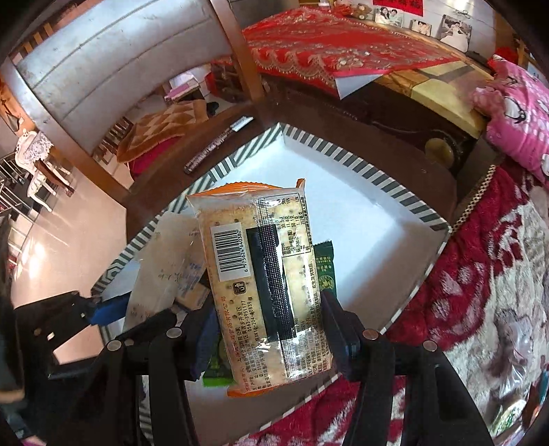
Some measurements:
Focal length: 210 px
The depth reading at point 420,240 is 16.1 cm.
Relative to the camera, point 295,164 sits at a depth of 24.7 cm.
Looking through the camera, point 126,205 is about 30.6 cm away.
